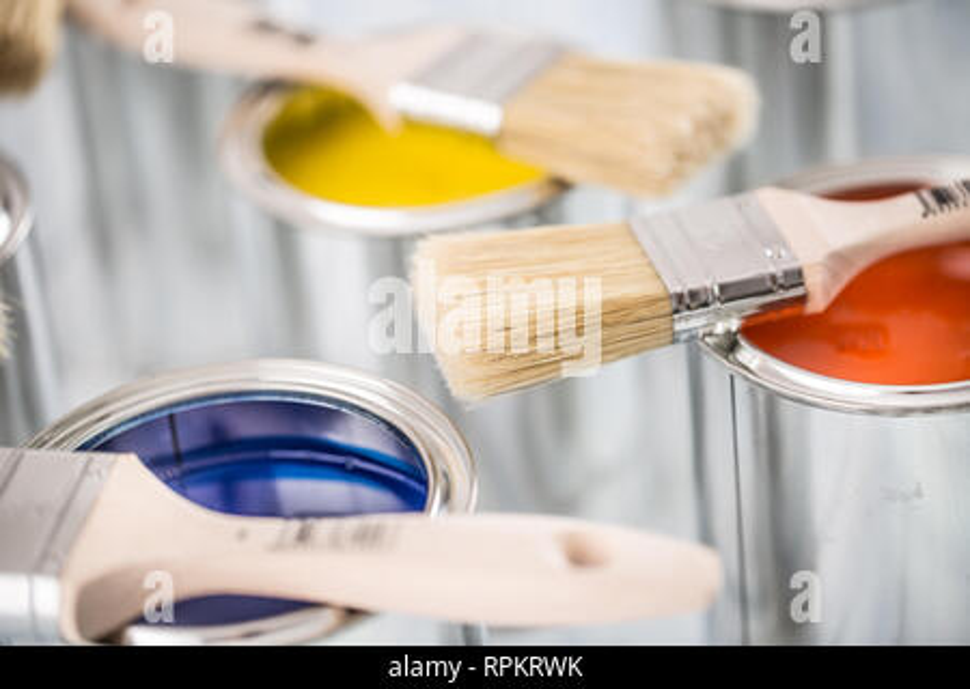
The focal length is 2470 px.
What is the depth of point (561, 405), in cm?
64.1
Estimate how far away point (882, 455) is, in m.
0.554
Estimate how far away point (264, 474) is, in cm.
59.3
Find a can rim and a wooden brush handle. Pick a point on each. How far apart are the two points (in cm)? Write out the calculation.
Can rim: at (289, 382), depth ≈ 59.0 cm
Wooden brush handle: at (380, 565), depth ≈ 50.2 cm
Offset in the image plane ≈ 4.4 cm
Depth offset = 59.0 - 50.2 = 8.8 cm
Total distance = √(offset in the image plane² + depth offset²) = √(4.4² + 8.8²) = 9.8 cm
